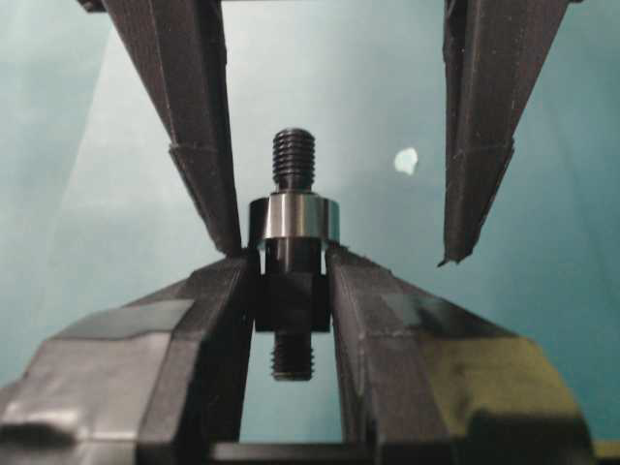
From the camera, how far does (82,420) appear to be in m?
0.07

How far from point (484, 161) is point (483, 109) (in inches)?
0.40

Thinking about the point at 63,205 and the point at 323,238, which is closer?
the point at 323,238

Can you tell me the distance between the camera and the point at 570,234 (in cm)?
24.9

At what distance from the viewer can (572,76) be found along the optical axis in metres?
0.28

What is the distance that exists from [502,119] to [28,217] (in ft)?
0.84

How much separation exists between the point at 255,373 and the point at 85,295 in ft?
0.28

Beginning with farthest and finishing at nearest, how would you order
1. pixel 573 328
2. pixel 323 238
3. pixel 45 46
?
1. pixel 45 46
2. pixel 573 328
3. pixel 323 238

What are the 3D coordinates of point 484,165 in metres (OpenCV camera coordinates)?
(0.035, -0.015, 0.122)

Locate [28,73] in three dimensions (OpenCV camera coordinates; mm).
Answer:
(-154, -94, 350)

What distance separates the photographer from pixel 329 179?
280 millimetres

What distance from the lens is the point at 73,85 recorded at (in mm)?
340

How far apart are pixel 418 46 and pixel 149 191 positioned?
14.4 cm

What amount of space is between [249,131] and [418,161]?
0.267ft

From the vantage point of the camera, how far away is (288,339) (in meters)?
0.15

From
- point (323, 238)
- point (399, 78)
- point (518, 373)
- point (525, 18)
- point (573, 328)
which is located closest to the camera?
point (518, 373)

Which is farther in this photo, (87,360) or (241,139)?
(241,139)

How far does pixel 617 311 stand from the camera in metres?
0.23

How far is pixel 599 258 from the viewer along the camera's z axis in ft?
0.80

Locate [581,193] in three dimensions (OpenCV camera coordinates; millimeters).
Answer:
(111, -20, 254)

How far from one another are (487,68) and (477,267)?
0.15m

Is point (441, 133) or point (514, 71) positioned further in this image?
point (441, 133)

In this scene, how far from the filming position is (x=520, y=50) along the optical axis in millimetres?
112
